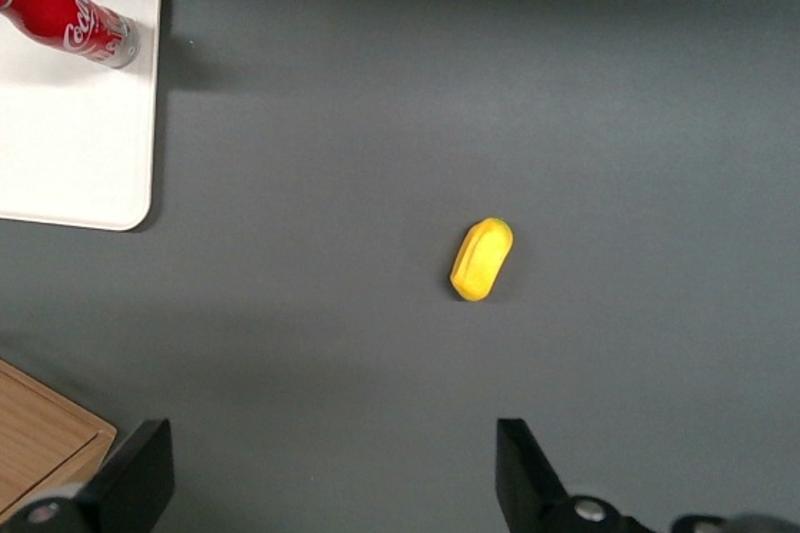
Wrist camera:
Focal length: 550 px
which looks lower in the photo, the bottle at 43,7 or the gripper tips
the gripper tips
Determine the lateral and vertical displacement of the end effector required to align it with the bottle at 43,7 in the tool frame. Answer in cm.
24.3 centimetres to the left, 20.0 centimetres up
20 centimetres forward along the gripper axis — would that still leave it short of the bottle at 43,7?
yes
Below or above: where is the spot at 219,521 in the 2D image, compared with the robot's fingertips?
below
